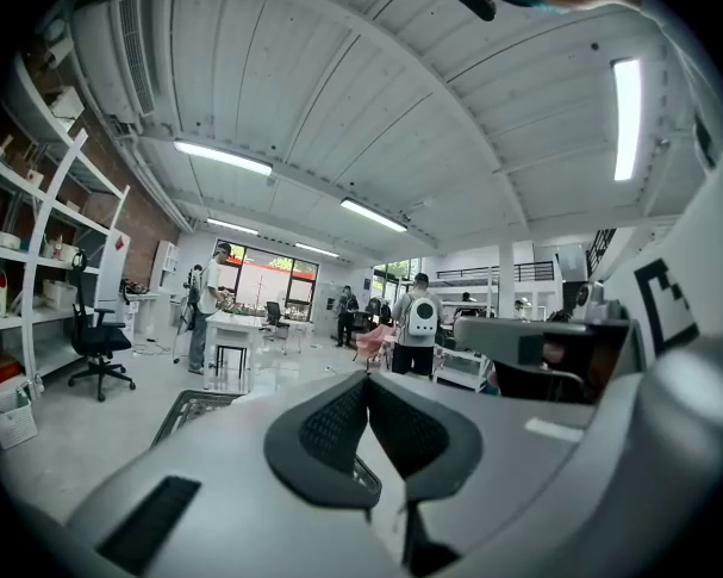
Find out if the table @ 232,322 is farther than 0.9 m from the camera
yes
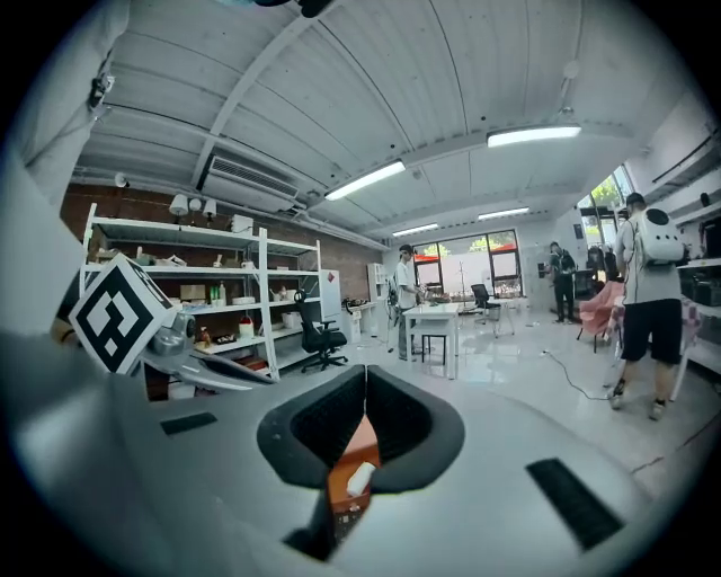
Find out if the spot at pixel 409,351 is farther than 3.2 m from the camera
no
